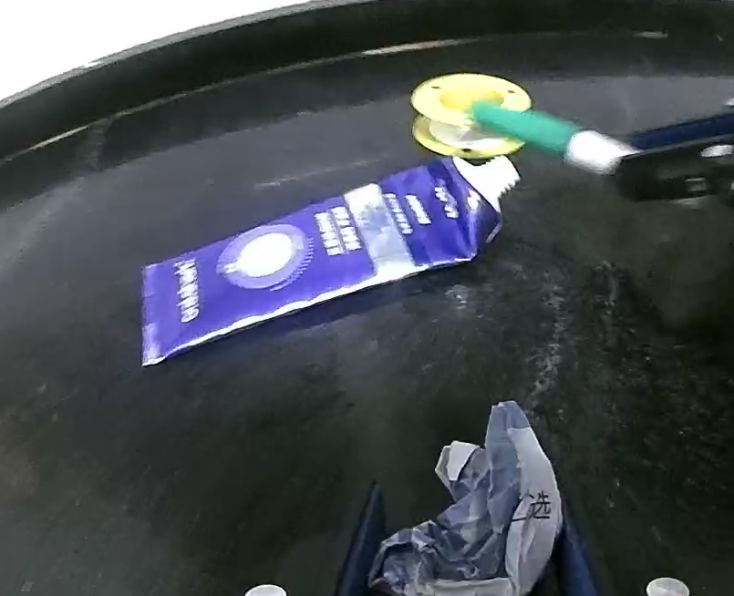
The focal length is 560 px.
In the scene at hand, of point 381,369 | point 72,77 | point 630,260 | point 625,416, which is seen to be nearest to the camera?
point 625,416

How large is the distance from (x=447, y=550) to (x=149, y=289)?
16.2cm

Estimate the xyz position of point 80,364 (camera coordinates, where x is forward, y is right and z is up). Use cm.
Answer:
(19.2, -11.0, -2.2)

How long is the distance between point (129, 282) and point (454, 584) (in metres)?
0.184

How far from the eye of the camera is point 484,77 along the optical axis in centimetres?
27.1

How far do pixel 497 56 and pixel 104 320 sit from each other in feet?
0.921

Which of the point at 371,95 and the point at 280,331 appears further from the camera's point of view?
the point at 371,95

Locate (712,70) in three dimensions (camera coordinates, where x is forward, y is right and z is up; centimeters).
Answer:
(32.5, 24.0, 17.3)

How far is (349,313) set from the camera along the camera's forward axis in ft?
0.632

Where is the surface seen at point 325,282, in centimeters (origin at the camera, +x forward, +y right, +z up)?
(19.3, -1.4, 0.6)

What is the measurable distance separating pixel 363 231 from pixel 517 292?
0.195 feet

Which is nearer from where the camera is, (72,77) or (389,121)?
(389,121)

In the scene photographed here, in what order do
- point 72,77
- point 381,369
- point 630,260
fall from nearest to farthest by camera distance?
point 381,369 → point 630,260 → point 72,77

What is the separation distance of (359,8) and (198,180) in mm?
163

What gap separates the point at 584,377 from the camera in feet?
0.537

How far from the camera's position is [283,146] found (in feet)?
0.904

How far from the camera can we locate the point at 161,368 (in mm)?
186

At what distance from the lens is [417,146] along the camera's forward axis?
0.263m

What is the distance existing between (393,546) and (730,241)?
195 millimetres

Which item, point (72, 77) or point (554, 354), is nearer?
point (554, 354)

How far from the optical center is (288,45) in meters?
0.339

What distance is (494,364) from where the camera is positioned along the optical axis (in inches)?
6.73

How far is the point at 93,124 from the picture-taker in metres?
0.337
